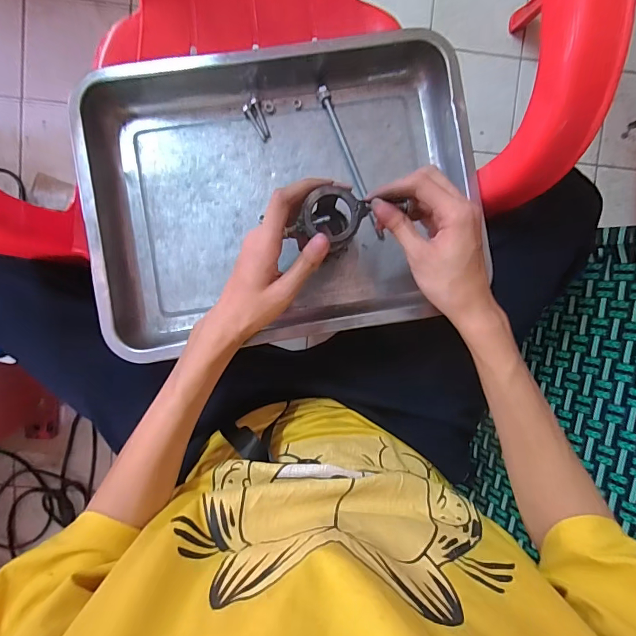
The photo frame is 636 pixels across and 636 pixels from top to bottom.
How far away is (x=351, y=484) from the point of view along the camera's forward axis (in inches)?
14.18

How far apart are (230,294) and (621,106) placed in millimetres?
985

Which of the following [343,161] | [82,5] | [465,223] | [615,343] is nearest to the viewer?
[465,223]

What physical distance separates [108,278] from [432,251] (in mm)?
308

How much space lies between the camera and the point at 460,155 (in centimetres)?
40.3

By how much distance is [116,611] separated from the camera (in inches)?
9.13

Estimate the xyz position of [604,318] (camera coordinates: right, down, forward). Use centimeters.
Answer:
(40.1, 0.1, 54.9)

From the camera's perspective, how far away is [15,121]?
0.792 metres

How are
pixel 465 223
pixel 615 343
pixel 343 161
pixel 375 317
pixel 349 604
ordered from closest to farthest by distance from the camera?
pixel 349 604, pixel 465 223, pixel 375 317, pixel 343 161, pixel 615 343

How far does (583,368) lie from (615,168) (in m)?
0.570

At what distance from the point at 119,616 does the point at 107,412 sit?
0.268 m

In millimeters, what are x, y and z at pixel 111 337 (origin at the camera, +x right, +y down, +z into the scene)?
(-200, 19, 381)

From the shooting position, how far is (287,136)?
0.439 meters

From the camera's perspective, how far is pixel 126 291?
0.408 metres

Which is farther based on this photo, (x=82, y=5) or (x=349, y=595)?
(x=82, y=5)

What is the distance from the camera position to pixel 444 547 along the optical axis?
0.308 metres

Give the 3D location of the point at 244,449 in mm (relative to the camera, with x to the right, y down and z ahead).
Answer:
(-73, 131, 391)

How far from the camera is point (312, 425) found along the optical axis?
0.445m

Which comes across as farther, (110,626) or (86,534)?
(86,534)

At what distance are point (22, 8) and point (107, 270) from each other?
782 millimetres

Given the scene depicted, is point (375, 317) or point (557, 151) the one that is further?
point (375, 317)

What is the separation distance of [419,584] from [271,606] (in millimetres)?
104

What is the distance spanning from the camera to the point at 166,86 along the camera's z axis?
0.412 metres
